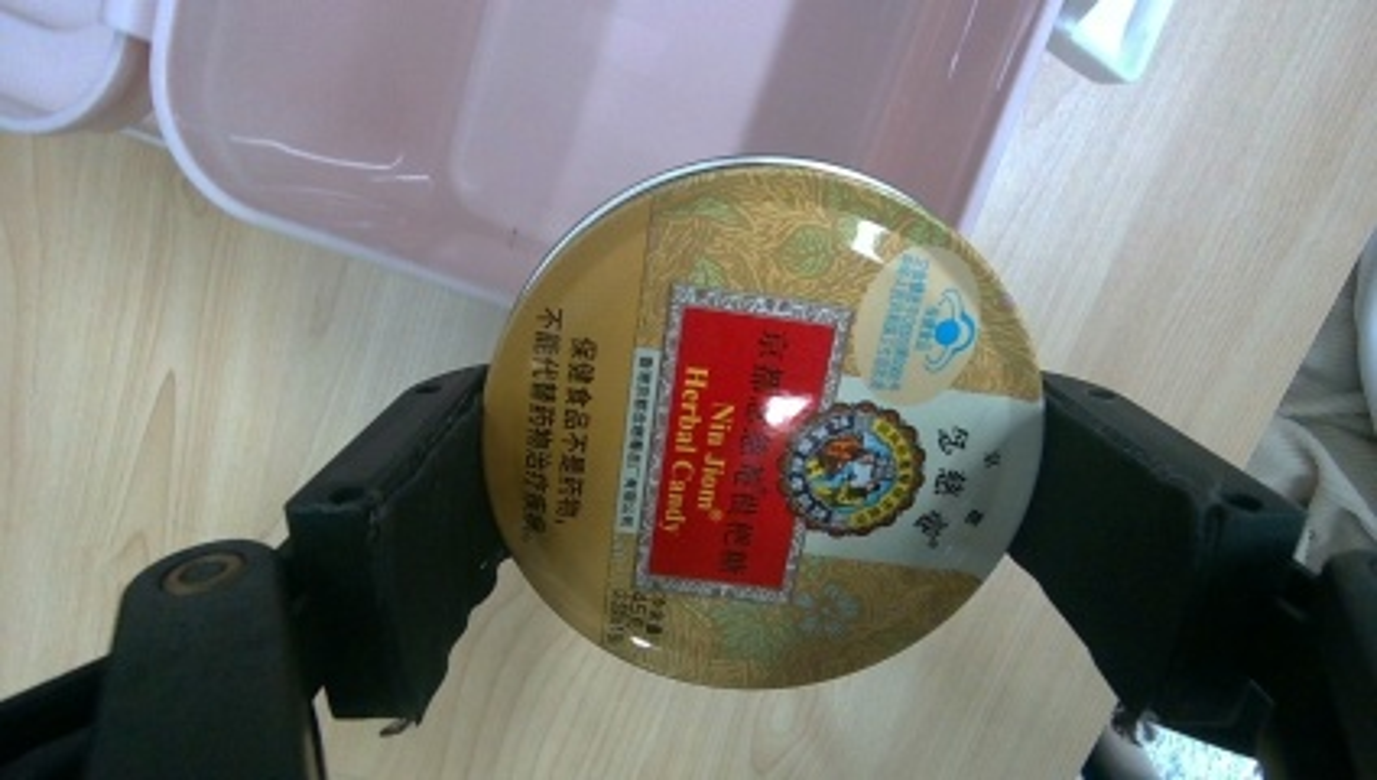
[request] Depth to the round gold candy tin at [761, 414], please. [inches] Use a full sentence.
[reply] The round gold candy tin at [761, 414] appears at a camera distance of 3.3 inches.
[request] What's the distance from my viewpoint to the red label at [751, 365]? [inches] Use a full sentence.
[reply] The red label at [751, 365] appears at a camera distance of 3.2 inches.
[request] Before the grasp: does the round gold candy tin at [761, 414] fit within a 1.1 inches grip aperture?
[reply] no
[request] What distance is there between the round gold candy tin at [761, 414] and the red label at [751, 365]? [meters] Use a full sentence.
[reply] The round gold candy tin at [761, 414] and the red label at [751, 365] are 0.006 meters apart.
